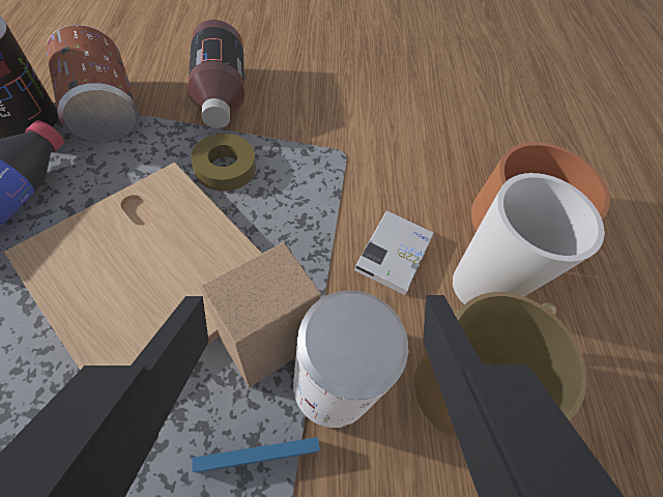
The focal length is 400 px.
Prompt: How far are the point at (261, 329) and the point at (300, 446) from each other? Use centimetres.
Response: 11

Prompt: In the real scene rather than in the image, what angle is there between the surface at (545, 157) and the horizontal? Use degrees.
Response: 90

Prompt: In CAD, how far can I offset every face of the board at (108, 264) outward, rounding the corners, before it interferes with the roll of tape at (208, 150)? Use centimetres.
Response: 1

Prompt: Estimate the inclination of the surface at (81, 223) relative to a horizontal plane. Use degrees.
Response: 0

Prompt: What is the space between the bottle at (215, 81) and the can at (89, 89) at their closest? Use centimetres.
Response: 6

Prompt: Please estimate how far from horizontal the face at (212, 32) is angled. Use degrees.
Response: 2

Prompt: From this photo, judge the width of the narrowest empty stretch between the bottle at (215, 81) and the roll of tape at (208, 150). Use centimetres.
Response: 1

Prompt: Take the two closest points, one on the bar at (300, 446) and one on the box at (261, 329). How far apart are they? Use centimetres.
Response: 5

